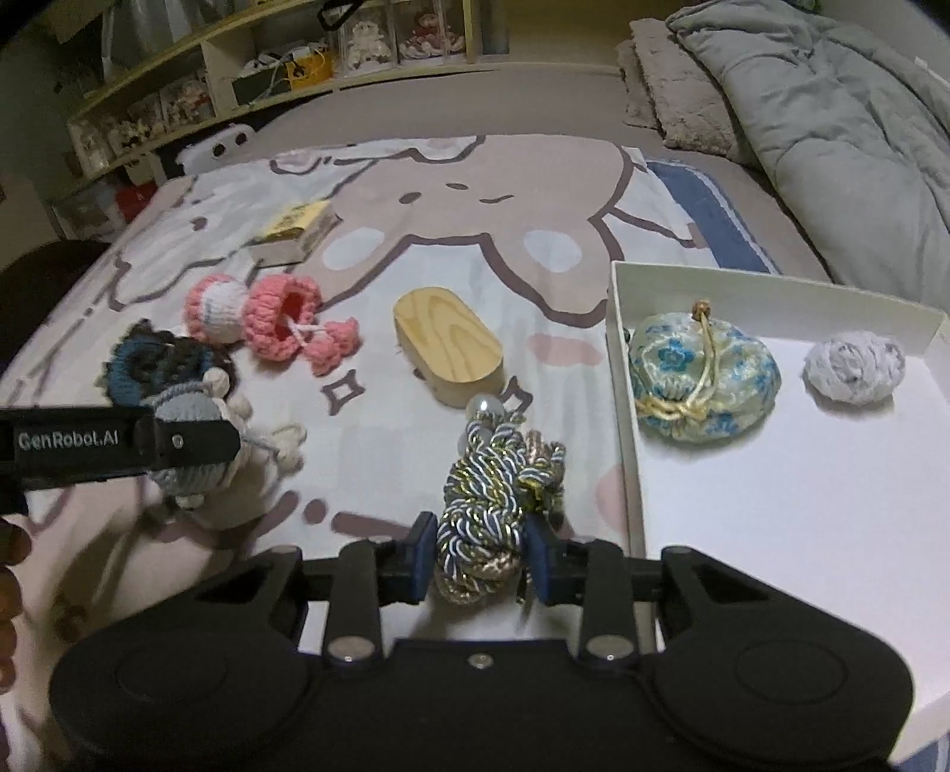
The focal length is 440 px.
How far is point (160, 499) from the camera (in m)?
0.20
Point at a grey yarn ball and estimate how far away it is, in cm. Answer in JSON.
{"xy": [855, 369], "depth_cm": 19.2}
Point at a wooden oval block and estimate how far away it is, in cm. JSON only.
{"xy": [449, 344], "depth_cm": 24.8}
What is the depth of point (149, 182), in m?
0.97
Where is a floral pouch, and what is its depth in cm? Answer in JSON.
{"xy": [703, 377], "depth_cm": 20.0}
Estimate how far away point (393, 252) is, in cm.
33.4
